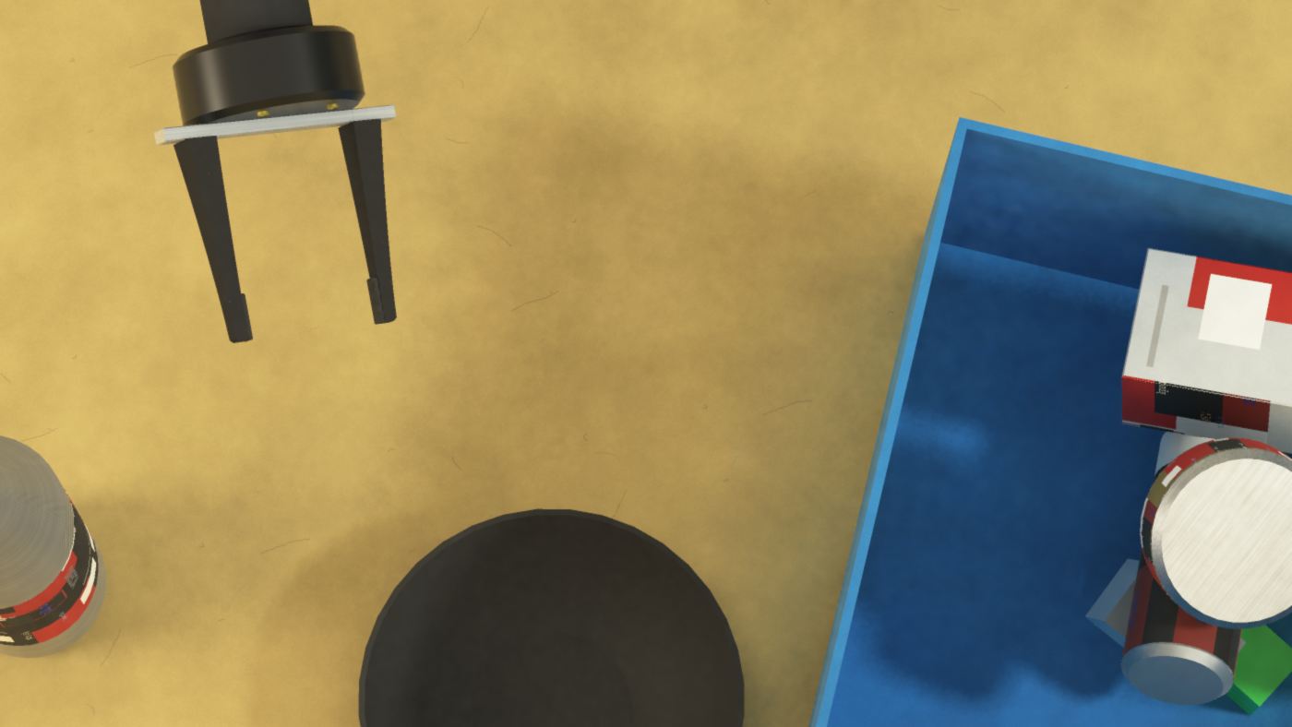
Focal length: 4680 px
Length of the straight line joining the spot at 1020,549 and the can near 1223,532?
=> Roughly 0.21 m
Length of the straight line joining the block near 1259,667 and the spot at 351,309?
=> Roughly 0.49 m
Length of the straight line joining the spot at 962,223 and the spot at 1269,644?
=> Roughly 0.26 m
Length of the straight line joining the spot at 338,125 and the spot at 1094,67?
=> Roughly 0.53 m
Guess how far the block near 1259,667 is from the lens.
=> Roughly 2.29 m
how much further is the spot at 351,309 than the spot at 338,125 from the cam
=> Roughly 0.35 m
